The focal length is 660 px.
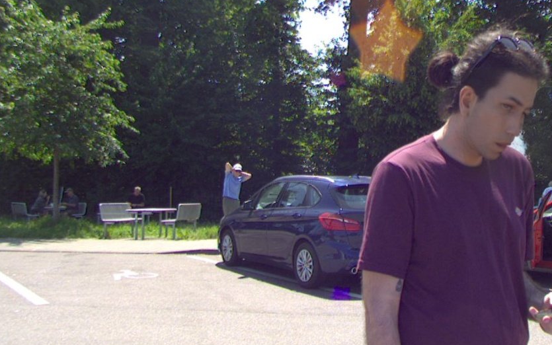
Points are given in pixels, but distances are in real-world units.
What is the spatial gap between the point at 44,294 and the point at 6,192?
2467 cm

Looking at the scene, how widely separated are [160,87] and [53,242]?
41.5ft

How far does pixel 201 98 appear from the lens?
28969mm

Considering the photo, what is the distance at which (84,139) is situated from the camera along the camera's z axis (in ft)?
61.5

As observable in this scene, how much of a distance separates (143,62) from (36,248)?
1395 centimetres

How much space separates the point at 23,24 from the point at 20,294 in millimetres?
11745

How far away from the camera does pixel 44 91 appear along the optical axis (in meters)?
20.2

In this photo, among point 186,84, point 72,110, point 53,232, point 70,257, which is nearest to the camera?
point 70,257

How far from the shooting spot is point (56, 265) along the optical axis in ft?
38.6

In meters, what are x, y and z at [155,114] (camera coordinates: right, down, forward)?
(-4.91, -2.29, 27.69)

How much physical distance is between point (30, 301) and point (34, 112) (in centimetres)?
1030

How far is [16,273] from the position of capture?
35.5 ft

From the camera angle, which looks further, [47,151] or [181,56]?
[181,56]

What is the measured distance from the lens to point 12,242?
15.8 m

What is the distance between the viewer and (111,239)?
1632 cm

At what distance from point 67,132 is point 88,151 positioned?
4.49 feet

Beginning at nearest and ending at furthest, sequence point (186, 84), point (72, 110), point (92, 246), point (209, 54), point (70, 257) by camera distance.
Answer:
point (70, 257), point (92, 246), point (72, 110), point (186, 84), point (209, 54)

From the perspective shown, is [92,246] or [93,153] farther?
[93,153]

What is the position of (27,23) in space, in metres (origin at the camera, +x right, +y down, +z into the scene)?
(-6.85, -3.99, 19.04)

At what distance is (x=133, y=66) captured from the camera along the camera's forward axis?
90.7 ft

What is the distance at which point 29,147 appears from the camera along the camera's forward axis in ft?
66.3

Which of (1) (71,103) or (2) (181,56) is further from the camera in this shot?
(2) (181,56)

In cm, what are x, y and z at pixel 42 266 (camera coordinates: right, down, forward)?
(-395, 154, 1161)
